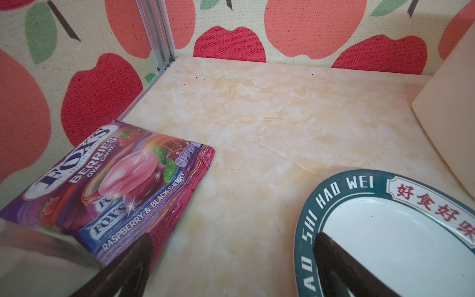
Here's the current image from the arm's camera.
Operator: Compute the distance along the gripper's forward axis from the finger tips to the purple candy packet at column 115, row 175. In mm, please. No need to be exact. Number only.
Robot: 60
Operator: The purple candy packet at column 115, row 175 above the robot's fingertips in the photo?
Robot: yes
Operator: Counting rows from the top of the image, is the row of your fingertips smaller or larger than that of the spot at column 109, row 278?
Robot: smaller
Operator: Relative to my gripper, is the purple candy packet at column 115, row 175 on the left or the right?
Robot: left
